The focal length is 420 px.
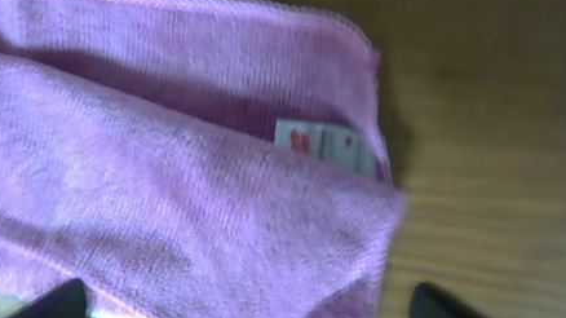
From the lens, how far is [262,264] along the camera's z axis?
144 mm

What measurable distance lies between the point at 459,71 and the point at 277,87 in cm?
6.3

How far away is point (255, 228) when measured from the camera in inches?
5.55

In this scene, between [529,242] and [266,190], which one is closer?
[266,190]

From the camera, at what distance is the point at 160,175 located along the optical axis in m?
0.143

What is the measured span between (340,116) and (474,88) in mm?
47

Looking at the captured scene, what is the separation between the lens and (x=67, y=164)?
5.79 inches

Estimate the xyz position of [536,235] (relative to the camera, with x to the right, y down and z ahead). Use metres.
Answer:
(0.092, 0.028, 0.160)

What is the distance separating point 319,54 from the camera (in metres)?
0.144

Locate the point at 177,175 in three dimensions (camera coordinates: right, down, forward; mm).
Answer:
(-36, 6, 141)

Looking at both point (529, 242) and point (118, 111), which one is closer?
point (118, 111)

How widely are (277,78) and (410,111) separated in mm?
49

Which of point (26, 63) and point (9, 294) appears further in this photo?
point (9, 294)

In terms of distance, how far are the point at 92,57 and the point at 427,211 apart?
0.444 feet

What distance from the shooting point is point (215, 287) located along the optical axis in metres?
0.149

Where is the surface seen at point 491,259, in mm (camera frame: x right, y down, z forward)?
(77, 37, 162)

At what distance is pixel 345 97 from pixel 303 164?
0.028 meters

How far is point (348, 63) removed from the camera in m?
0.143

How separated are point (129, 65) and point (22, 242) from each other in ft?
0.264

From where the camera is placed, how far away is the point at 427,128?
0.153 metres

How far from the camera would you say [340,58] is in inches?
5.62
